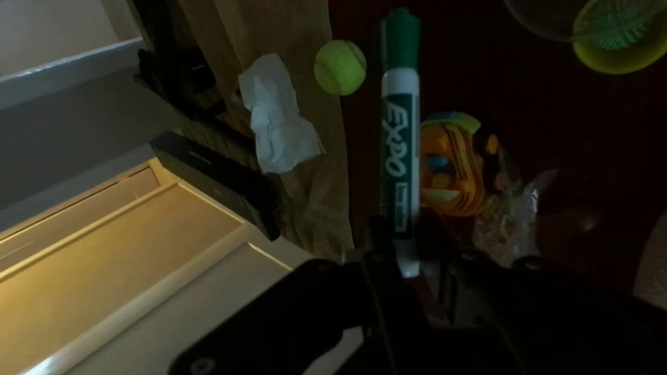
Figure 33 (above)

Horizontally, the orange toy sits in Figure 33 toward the right.
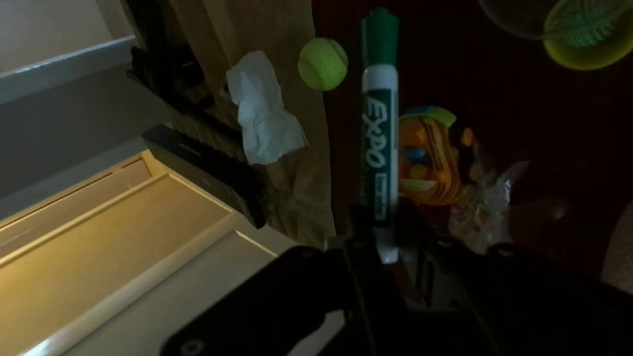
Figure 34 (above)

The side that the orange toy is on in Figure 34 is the right.
